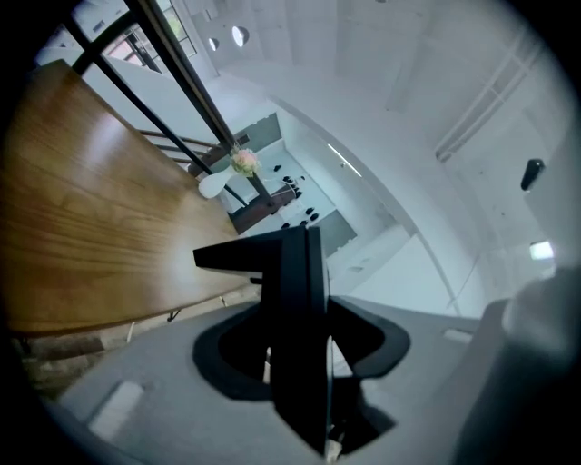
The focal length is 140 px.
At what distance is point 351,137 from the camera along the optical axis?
74.89 inches

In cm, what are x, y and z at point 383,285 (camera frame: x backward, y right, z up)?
(-151.2, 114.2, -68.3)

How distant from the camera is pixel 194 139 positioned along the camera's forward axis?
1.693 meters

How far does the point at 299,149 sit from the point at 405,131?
353.3 centimetres

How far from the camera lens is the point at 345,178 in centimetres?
412.2

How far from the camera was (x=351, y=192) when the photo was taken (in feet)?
13.587

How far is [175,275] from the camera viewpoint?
0.965 ft

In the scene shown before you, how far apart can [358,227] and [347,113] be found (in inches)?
126.73

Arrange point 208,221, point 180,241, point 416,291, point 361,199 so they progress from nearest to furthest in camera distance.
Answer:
1. point 180,241
2. point 208,221
3. point 416,291
4. point 361,199

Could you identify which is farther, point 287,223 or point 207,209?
point 287,223

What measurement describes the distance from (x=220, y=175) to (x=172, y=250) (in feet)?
1.800

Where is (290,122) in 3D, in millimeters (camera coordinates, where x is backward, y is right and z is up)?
(-3679, -115, 3539)

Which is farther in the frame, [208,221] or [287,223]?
[287,223]

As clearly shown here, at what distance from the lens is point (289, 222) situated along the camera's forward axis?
4490mm

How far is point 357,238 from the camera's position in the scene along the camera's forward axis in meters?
4.219

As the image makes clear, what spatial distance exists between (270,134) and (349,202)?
133.20 inches

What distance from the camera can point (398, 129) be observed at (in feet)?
5.263
